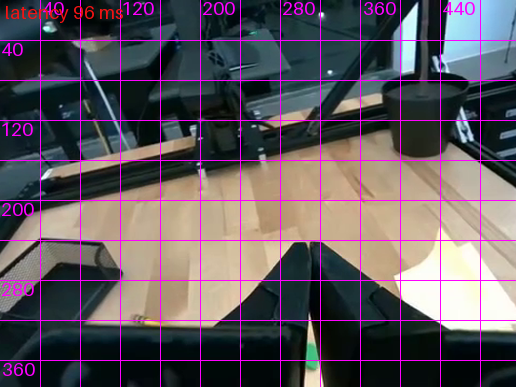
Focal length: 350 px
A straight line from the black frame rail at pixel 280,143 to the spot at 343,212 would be 20.8 cm long.
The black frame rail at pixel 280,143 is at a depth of 60.7 cm.
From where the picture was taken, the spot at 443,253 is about 29.9 cm away.
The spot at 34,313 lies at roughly 39.8 cm from the camera.
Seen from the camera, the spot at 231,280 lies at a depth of 38.9 cm.
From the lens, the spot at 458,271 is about 27.8 cm away.
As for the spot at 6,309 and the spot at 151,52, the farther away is the spot at 151,52.
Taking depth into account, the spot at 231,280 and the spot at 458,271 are 22.7 cm apart.
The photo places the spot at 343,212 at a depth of 44.7 cm.
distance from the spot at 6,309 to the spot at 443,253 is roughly 46.7 cm
